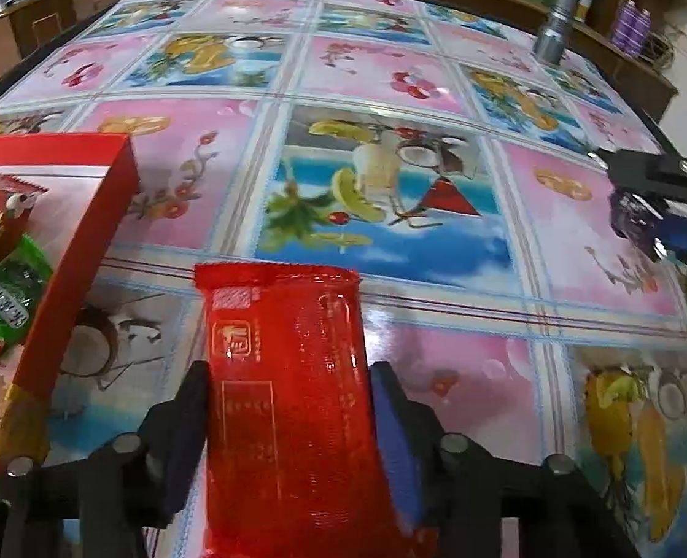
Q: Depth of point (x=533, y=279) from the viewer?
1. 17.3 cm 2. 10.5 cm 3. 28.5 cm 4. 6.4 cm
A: 1
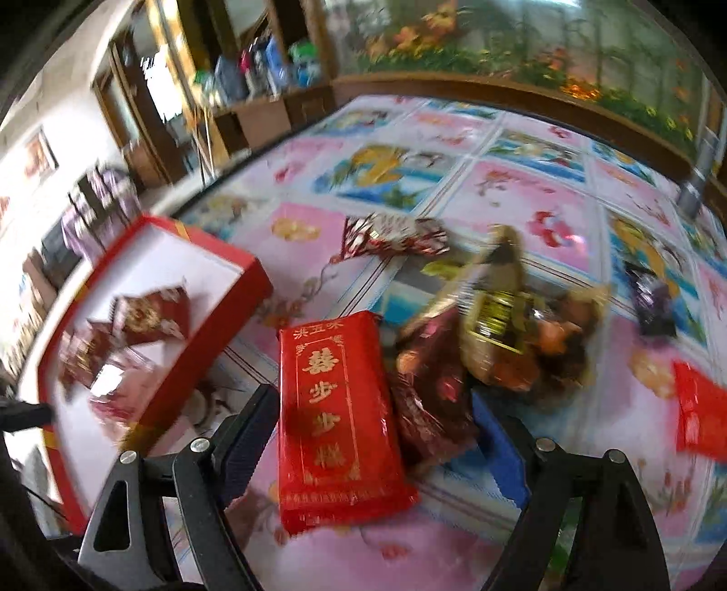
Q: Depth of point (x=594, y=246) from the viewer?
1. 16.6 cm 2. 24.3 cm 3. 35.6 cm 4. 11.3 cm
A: 1
